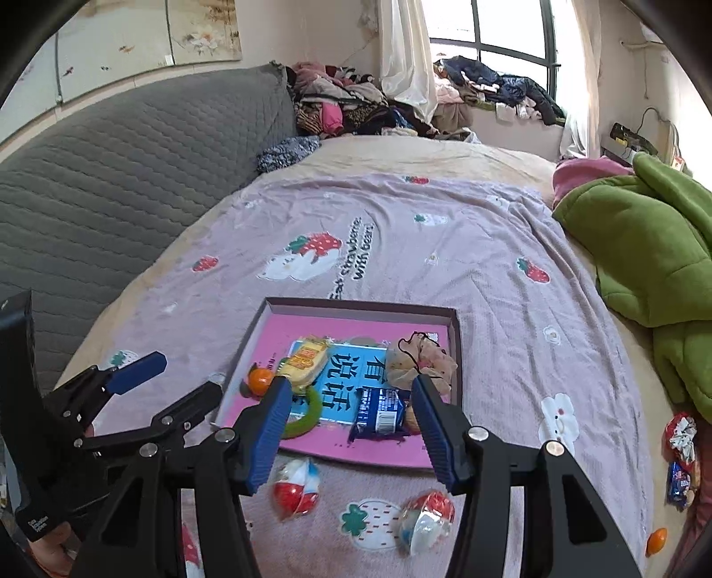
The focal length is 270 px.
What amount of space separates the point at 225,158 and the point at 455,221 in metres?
0.934

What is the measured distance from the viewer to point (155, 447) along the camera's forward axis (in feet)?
0.204

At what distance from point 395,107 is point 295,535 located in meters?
2.235

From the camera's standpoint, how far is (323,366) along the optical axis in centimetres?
35.0

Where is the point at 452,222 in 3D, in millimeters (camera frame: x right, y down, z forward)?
(225, -200, 570)

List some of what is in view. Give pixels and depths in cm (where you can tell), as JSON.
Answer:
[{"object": "green blanket", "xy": [658, 248]}, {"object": "green fuzzy ring", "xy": [308, 418]}, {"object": "shallow box tray", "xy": [456, 343], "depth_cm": 35.1}, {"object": "blue snack packet", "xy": [382, 411], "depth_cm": 29.2}, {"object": "red-and-white egg toy", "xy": [296, 488], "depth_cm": 21.8}, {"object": "yellow snack pack", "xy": [305, 360], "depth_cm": 33.5}]

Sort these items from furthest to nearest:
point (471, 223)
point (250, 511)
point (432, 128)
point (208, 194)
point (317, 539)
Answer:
point (432, 128) > point (208, 194) > point (471, 223) > point (250, 511) > point (317, 539)

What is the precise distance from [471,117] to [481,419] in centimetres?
260.9

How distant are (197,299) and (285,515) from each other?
17.25 inches

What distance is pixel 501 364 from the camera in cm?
33.7

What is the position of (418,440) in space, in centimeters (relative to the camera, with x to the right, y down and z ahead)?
(7.5, 14.9, 28.4)

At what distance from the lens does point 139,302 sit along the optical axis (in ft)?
1.670

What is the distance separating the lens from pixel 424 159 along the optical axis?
969 millimetres

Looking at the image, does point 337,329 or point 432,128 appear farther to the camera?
point 432,128

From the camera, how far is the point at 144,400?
0.335 metres

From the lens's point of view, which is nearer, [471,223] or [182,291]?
[182,291]

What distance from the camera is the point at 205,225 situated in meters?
0.719

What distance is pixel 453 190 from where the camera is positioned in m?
0.685
